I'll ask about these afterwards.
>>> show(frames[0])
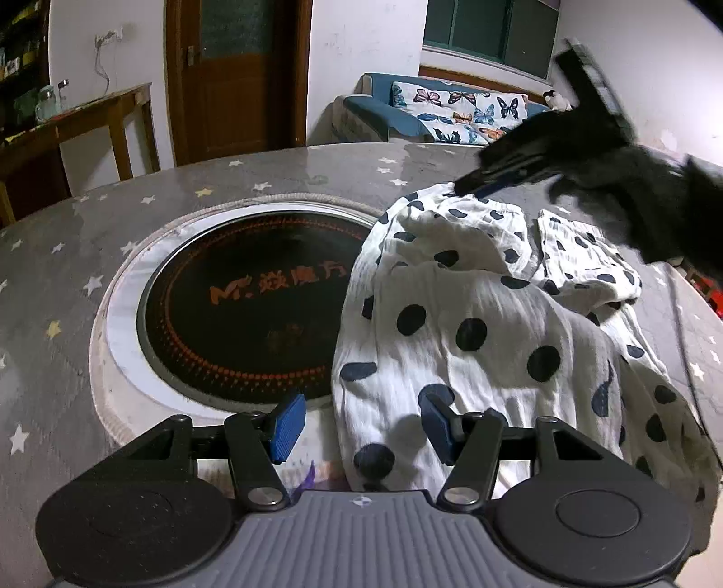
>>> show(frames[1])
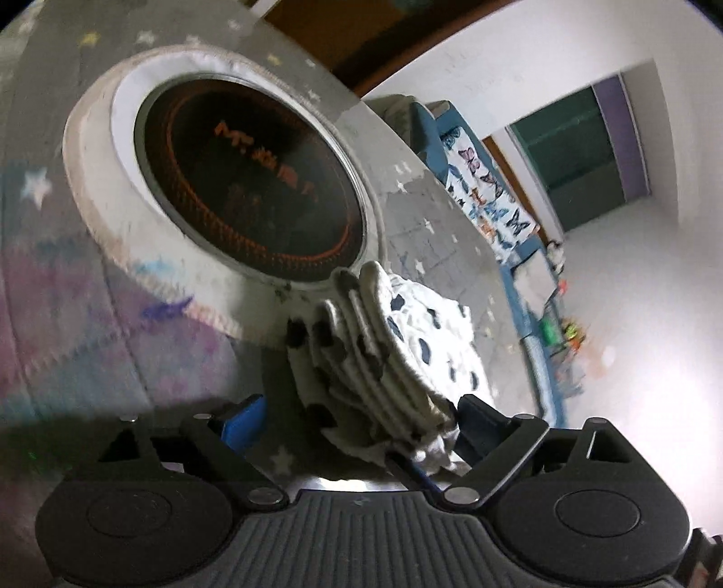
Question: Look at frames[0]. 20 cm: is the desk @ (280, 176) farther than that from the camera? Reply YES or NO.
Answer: YES

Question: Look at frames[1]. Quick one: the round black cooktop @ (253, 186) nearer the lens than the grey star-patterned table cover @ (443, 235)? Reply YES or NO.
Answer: YES

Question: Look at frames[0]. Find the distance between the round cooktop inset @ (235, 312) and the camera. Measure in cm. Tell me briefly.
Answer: That's 23.7 cm.

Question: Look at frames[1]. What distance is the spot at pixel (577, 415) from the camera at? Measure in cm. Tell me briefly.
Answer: That's 258.4 cm.

